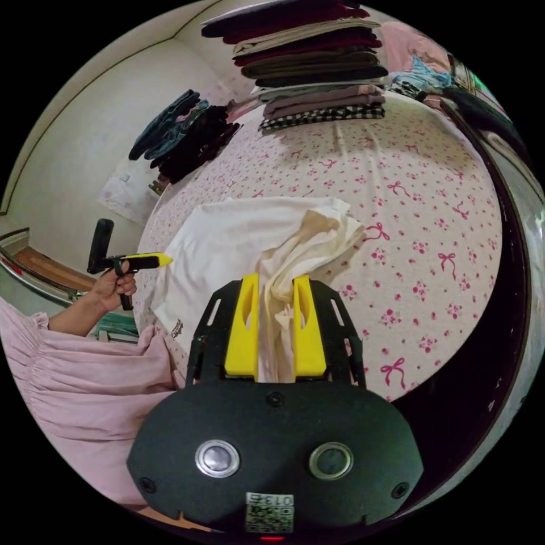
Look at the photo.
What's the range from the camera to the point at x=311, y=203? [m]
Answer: 0.231 m from the camera.
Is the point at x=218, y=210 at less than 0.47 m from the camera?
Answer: yep
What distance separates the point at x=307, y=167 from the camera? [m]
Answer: Depth: 0.277 m.
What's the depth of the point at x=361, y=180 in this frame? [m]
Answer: It's roughly 0.212 m from the lens.
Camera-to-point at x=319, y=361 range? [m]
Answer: That's 0.061 m.
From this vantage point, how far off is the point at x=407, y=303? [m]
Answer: Maybe 0.137 m.
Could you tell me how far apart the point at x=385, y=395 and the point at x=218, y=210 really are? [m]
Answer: Close to 0.443 m.
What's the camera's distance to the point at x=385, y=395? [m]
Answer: About 0.116 m.
